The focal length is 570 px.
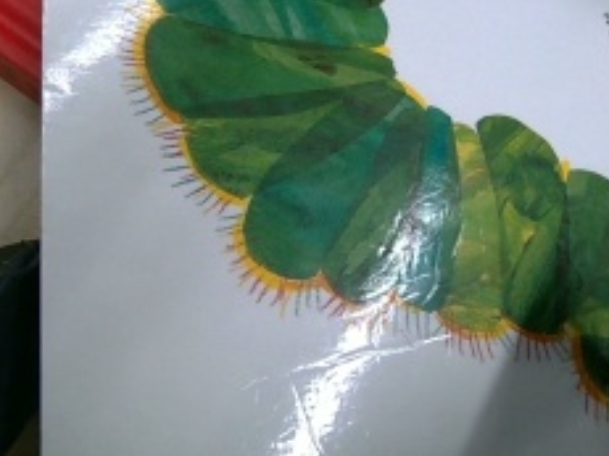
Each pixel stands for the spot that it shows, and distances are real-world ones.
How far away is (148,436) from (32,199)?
54 millimetres

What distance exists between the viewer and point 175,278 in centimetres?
7.4

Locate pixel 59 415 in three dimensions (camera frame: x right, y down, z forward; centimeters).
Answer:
(-2.9, 2.2, 6.7)

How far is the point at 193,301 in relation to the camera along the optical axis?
0.243 feet

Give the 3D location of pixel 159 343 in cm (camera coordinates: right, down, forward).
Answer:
(-1.8, 1.5, 7.1)

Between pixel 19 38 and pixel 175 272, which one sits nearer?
pixel 175 272

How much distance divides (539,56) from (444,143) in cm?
3.2

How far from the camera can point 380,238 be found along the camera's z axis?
8.4 cm

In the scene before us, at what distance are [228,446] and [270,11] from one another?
0.214ft

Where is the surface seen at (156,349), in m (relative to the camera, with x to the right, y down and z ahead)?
(-0.019, 0.015, 0.071)

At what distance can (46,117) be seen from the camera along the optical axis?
7.7 cm

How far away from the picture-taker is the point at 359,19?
0.097 metres

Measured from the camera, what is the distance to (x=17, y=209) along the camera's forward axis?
0.100 metres

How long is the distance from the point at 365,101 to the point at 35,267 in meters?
0.054

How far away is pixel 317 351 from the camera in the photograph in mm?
77

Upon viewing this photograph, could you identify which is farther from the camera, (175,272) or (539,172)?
(539,172)

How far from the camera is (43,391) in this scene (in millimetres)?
67

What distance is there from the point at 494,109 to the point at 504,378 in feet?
0.148

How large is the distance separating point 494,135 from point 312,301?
0.044 metres

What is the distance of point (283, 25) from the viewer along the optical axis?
9.1cm
